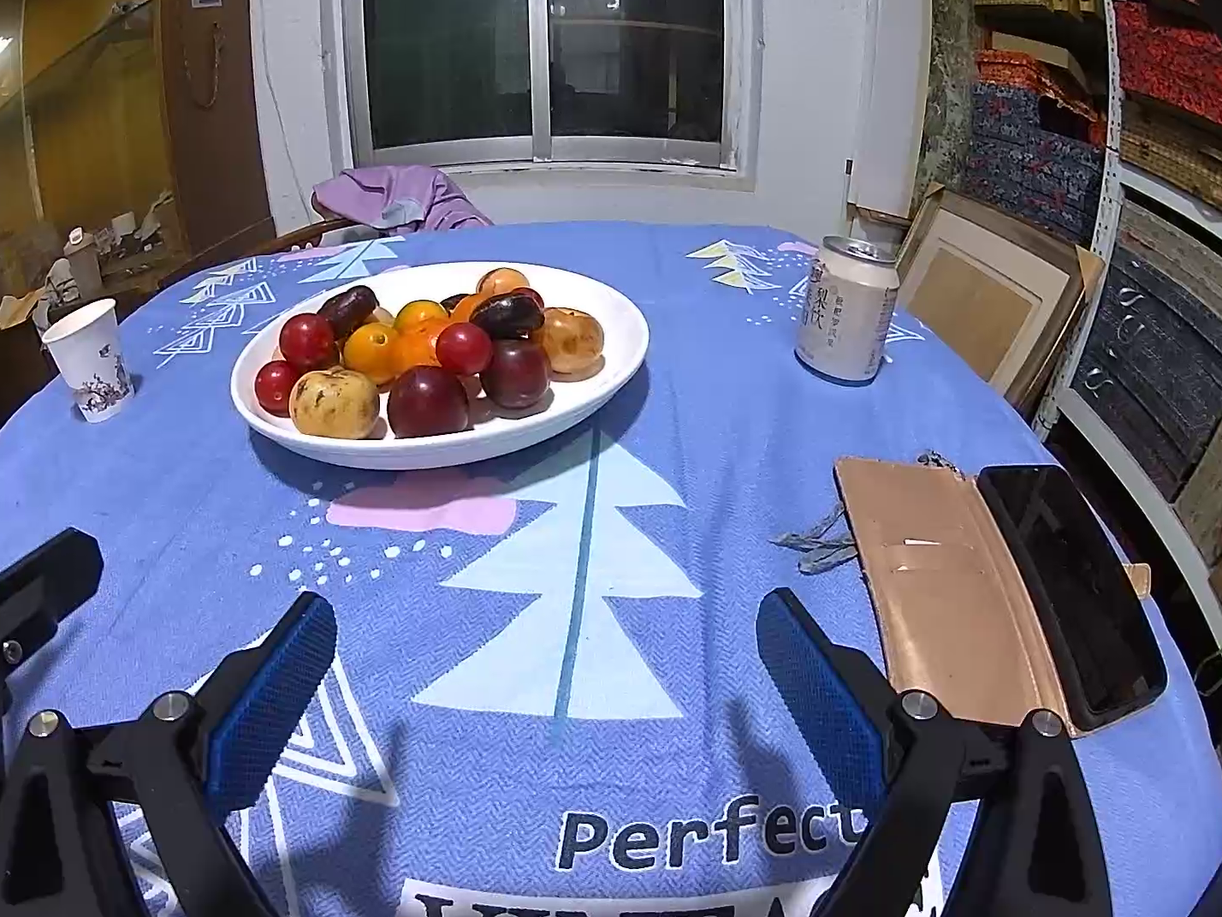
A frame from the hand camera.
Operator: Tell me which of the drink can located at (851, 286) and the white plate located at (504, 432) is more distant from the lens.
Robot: drink can
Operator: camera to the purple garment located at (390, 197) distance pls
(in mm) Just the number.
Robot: 1054
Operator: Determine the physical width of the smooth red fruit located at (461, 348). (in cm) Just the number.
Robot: 2.8
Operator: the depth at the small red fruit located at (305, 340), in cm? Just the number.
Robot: 26.5
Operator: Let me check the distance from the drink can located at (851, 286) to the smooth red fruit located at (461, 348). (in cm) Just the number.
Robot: 24.2
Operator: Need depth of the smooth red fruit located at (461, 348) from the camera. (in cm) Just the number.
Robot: 24.7
